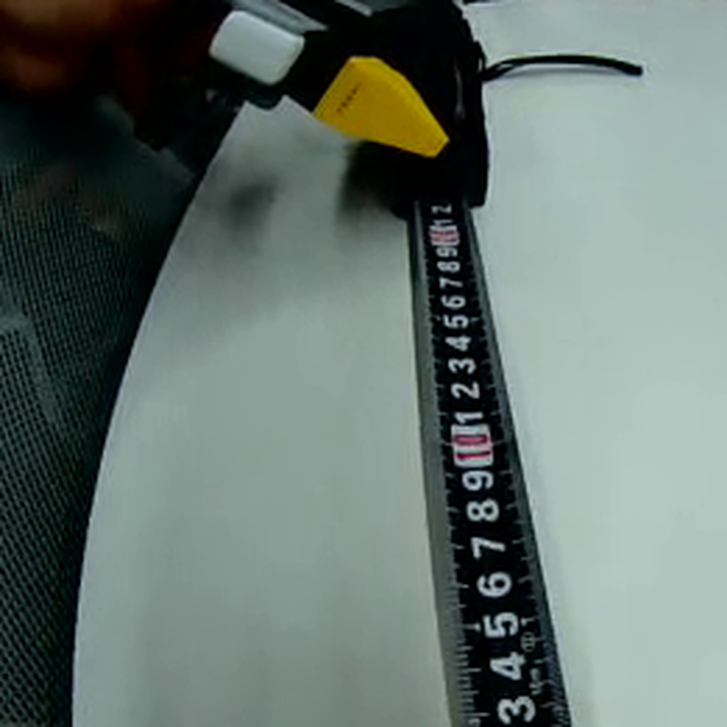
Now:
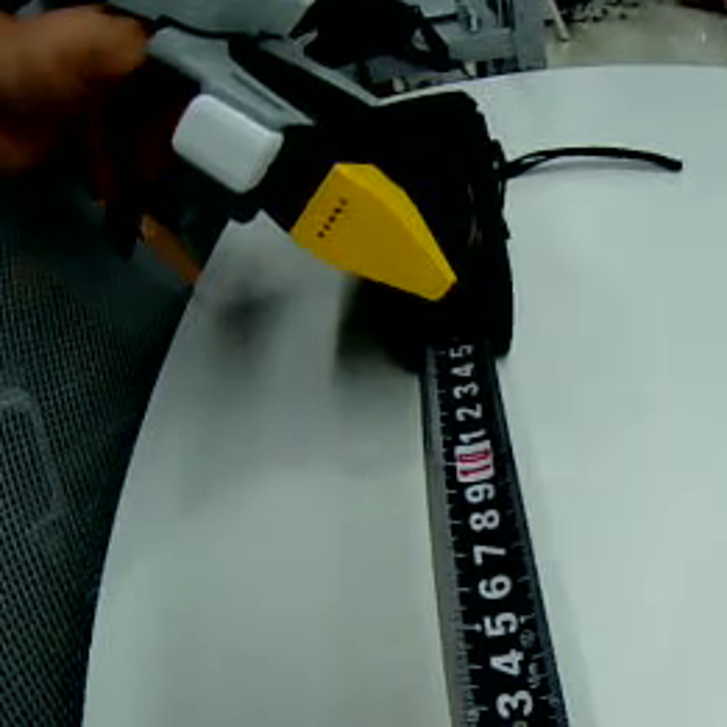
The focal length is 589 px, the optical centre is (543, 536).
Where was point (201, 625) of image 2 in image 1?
[212, 424]
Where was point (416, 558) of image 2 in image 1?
[404, 356]
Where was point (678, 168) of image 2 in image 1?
[652, 77]
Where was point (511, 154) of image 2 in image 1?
[492, 60]
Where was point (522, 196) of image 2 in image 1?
[501, 95]
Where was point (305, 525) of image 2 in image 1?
[308, 339]
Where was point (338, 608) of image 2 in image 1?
[335, 397]
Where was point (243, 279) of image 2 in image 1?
[252, 169]
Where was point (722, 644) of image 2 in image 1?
[667, 417]
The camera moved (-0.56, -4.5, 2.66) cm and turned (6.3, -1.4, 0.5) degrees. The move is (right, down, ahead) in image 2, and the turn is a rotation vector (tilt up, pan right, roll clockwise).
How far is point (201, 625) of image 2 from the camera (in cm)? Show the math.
Same point in image 1: (212, 424)
Lens distortion: too large to triangulate
Estimated depth: about 15.8 cm
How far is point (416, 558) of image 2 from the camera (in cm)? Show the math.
Same point in image 1: (404, 356)
Lens distortion: too large to triangulate
Estimated depth: about 16.6 cm
